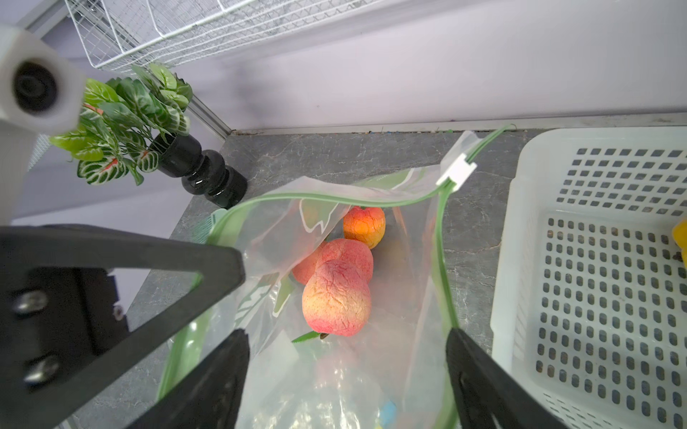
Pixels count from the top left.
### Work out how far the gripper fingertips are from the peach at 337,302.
Approximately 14.6 centimeters.

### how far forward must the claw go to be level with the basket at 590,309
Approximately 12.3 centimeters.

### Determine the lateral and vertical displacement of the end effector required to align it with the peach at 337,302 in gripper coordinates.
0.9 centimeters left; 9.5 centimeters down.

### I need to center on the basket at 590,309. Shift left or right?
Right.

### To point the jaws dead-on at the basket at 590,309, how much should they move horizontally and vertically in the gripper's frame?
25.8 centimeters right; 11.5 centimeters down.

